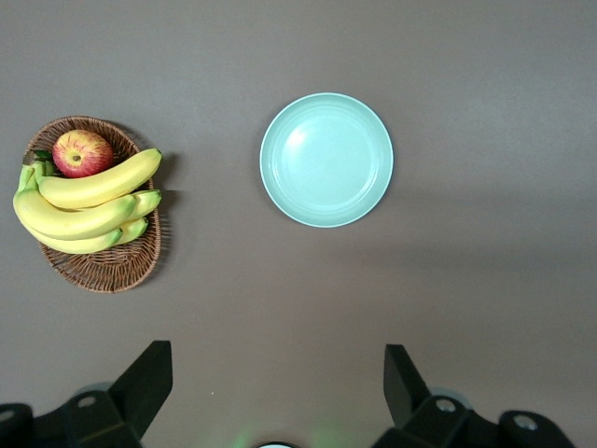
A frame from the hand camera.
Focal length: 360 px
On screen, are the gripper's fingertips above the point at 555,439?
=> Yes.
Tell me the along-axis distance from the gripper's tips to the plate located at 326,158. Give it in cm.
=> Looking down the gripper's axis, the fingertips are behind the plate located at 326,158 by 40.6 centimetres.
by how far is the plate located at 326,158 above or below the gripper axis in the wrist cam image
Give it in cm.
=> For the arm to point straight at the plate located at 326,158, its up/down shift in the gripper's own frame is 13.5 centimetres up.
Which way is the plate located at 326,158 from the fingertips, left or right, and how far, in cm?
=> To be in line with the plate located at 326,158, the fingertips should slide 4.9 centimetres right.
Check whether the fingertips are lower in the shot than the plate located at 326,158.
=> Yes.
